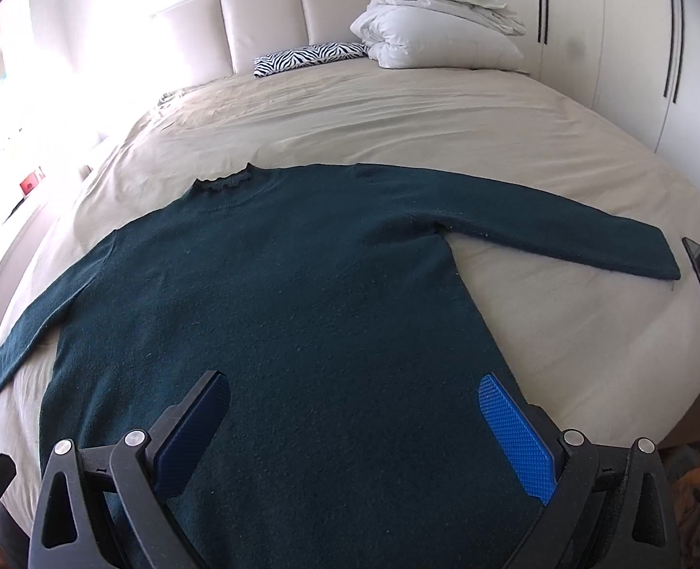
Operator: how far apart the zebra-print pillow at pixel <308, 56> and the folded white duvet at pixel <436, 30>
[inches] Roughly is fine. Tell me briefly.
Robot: Looks like 29 inches.
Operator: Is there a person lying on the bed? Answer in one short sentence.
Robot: No, nobody is lying on the bed.
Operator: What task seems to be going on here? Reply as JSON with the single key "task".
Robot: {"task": "folding or handling a garment laid flat on a bed"}
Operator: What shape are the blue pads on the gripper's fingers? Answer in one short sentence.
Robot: The blue pads are long and flat, roughly like slanted rectangles.
